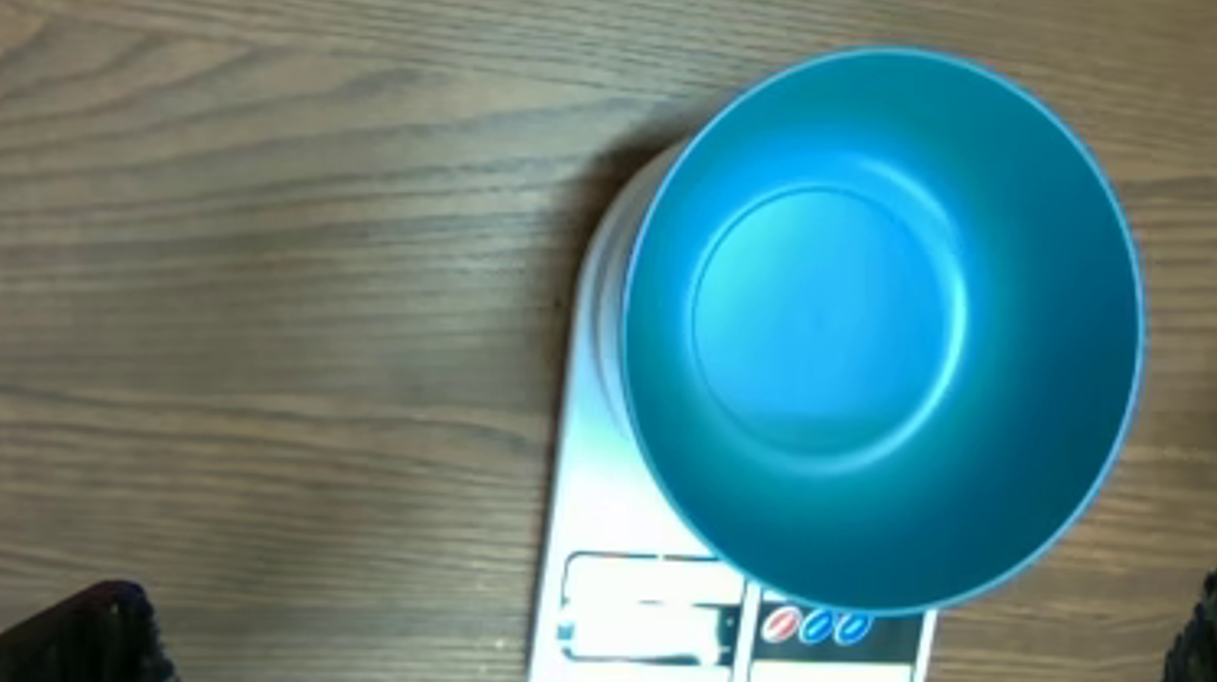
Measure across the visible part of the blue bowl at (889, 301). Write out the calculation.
True span ≈ 17.2 cm
Edge pixels: (884, 50), (884, 611)
Apparent span = 611 − 50 = 561 px
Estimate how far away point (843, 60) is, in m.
0.309
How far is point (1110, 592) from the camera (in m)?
0.451
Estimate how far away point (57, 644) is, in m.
0.080
